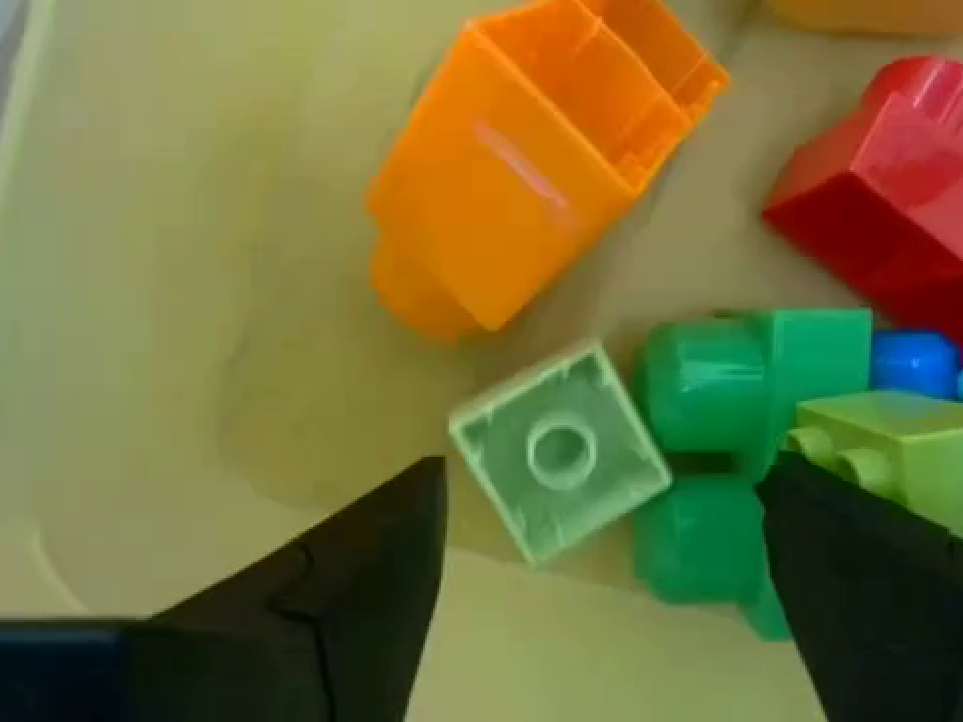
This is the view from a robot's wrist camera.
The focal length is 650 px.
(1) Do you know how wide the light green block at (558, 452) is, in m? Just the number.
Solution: 0.031
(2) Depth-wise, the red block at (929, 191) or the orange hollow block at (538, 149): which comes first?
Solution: orange hollow block
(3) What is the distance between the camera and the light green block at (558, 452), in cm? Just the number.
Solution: 12.3
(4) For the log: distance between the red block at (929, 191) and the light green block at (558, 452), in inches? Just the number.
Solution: 3.3
